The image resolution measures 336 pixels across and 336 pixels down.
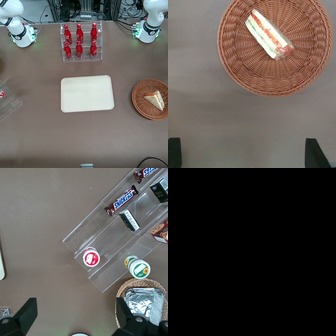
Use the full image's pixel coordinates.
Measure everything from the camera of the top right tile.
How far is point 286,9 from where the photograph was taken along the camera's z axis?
547 millimetres

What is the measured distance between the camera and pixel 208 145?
70.2 cm

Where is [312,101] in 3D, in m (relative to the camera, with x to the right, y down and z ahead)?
(0.184, 0.053, 0.636)

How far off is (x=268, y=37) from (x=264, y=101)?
227mm

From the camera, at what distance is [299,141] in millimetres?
679

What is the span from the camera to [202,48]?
1.993ft

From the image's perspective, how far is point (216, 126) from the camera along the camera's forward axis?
680 millimetres

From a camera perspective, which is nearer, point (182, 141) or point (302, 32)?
point (302, 32)

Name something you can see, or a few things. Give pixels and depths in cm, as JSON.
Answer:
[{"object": "basket", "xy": [232, 49], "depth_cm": 58.0}, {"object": "sandwich", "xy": [269, 34], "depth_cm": 48.4}]

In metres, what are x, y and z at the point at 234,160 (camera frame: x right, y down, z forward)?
(-0.056, 0.253, 0.714)

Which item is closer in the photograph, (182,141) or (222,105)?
(222,105)

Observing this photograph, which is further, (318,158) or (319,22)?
(319,22)

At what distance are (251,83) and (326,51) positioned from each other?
0.717ft

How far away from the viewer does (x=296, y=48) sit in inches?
22.64

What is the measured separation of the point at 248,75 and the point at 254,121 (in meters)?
0.157

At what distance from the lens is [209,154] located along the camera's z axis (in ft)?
2.335

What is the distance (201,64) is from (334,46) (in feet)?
1.264

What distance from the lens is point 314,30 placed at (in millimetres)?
554
